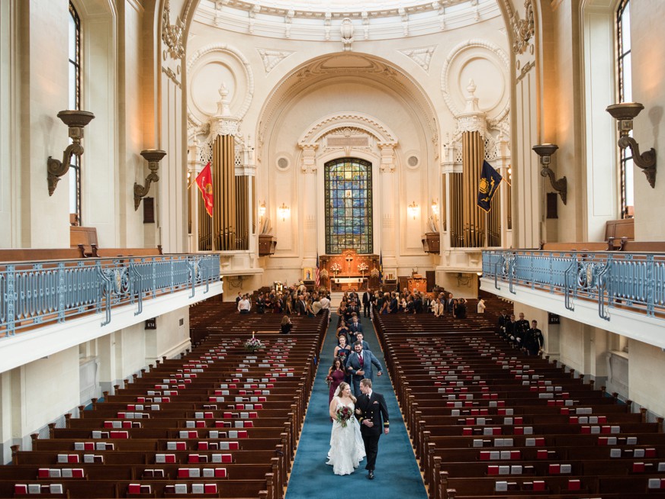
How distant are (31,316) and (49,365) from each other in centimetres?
366

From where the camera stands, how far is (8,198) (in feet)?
37.1

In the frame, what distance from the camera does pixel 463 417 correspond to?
35.2ft

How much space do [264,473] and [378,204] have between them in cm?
3007

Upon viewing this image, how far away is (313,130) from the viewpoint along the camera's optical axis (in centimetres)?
3744

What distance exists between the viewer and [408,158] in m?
37.5

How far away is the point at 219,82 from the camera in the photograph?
33.5 m

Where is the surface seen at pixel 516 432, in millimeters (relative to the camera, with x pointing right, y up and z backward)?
(2827, -2804, -10062)

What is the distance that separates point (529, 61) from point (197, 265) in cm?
1089

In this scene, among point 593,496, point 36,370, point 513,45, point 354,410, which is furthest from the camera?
point 513,45

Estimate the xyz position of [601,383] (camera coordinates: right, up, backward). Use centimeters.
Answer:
(607, -302, -1475)

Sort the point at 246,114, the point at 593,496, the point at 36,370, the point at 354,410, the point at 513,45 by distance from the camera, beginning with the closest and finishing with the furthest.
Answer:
1. the point at 593,496
2. the point at 354,410
3. the point at 36,370
4. the point at 513,45
5. the point at 246,114

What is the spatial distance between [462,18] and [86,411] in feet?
89.3

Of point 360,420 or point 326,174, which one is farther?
point 326,174

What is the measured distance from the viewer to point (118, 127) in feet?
54.6

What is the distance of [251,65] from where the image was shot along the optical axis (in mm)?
33511

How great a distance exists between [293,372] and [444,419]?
16.5ft

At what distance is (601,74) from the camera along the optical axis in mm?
15520

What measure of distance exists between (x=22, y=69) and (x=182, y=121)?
381 inches

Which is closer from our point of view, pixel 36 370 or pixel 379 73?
pixel 36 370

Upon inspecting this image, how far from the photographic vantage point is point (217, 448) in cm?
953

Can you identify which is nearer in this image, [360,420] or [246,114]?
[360,420]

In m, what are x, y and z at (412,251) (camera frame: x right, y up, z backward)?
(4.55, -0.11, -37.19)
